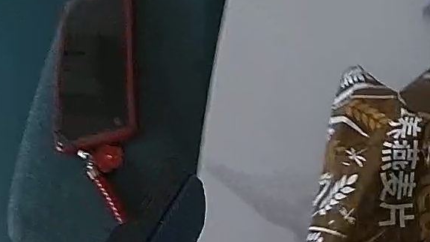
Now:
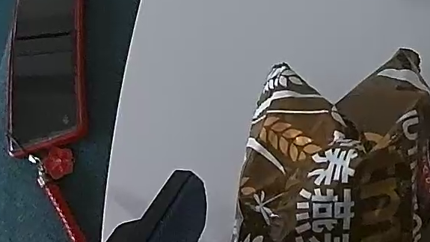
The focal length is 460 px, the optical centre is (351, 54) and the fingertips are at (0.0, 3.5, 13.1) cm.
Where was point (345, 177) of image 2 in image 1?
[414, 132]
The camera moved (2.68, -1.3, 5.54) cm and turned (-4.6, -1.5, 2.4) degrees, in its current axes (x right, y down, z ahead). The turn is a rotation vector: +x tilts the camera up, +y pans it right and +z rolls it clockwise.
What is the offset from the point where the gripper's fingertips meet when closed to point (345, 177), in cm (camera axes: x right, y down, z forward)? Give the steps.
In image 1: (414, 132)
Lens distortion: small
Without the rotation = (414, 132) rotated by (4.6, 1.5, -2.4) degrees = (428, 92)
Shift in y = 92 - 177 = -85 px
Pixels from centre = 92 - 54 = 38 px
Depth = (focal length * move down - pixels from centre * move ahead) / shift = (460 * (-1.3) - 38 * 5.54) / (-85) = (-598 - 210.52) / (-85) = -808.52 / (-85) = 9.5 cm
Right of the camera = (x - centre x) * depth / focal length = (345 - 351) * 9.5 / 460 = -0.1 cm
Down from the camera = (y - centre y) * depth / focal length = (177 - 54) * 9.5 / 460 = 2.5 cm
From the fingertips = (right, down, depth) - fingertips = (-0.1, 2.5, 9.5) - (0.0, 3.5, 13.1) = (-0.1, -1.0, -3.6) cm
Would the fingertips close on that exact spot? maybe
